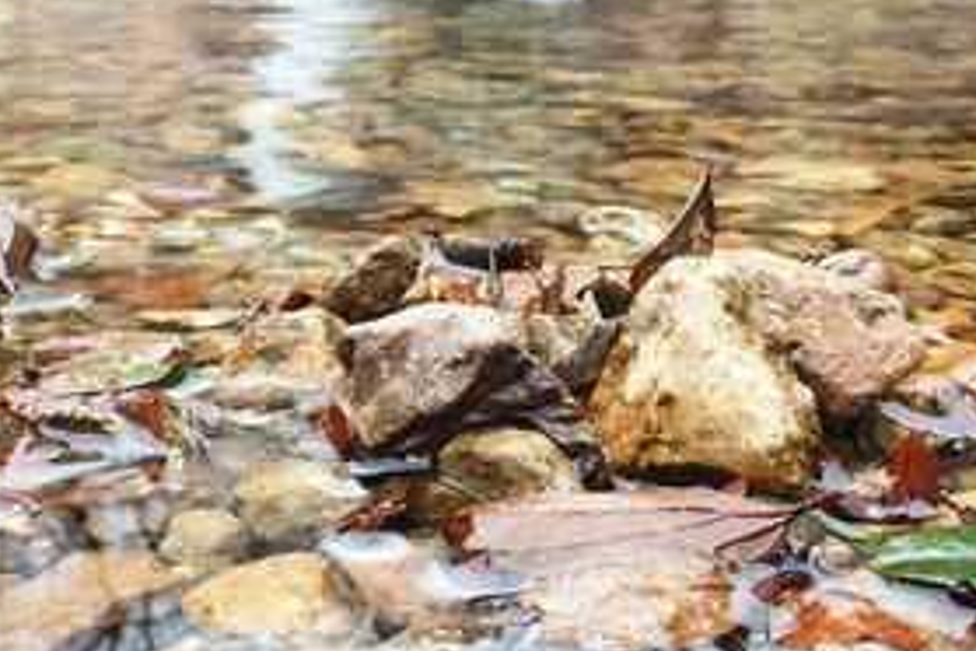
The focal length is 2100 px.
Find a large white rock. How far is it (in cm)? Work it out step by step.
Position in the image: (746, 365)
Edges: (592, 411), (907, 320)
Span in pixels = sqrt((907 - 592)^2 + (411 - 320)^2) = 328 px
Real span ≈ 11.3 cm
Depth = focal length * real span / span in pixels = 2100 * 11.3 / 328 = 72.3 cm
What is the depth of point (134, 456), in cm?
73.9
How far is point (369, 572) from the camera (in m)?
0.657
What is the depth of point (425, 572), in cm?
65.5
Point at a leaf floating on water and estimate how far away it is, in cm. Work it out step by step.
Position in the image: (627, 526)
Edges: (460, 530), (792, 519)
Span in pixels = sqrt((792 - 460)^2 + (530 - 519)^2) = 332 px
Real span ≈ 10.6 cm
Depth = focal length * real span / span in pixels = 2100 * 10.6 / 332 = 67.0 cm
